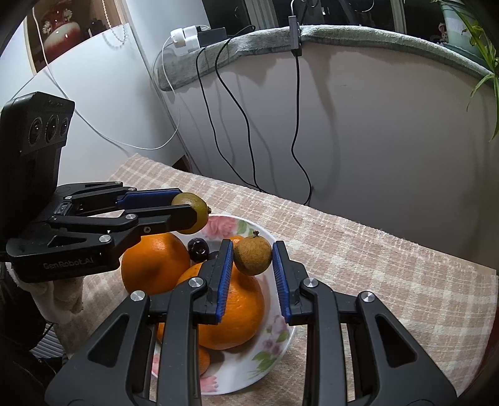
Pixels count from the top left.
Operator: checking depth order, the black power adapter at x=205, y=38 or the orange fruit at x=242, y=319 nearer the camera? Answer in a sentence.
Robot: Of the black power adapter at x=205, y=38 and the orange fruit at x=242, y=319, the shallower in depth is the orange fruit.
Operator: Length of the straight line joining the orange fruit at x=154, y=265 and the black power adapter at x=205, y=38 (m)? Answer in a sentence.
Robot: Measured point to point, the orange fruit at x=154, y=265 and the black power adapter at x=205, y=38 are 0.447 m apart.
